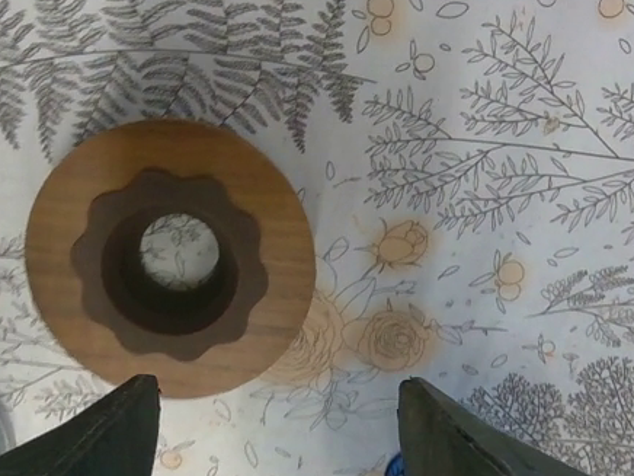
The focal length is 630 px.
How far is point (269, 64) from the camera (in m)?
0.22
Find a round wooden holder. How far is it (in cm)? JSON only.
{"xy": [199, 336], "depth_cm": 22.3}
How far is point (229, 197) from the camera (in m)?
0.21
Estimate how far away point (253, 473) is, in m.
0.28
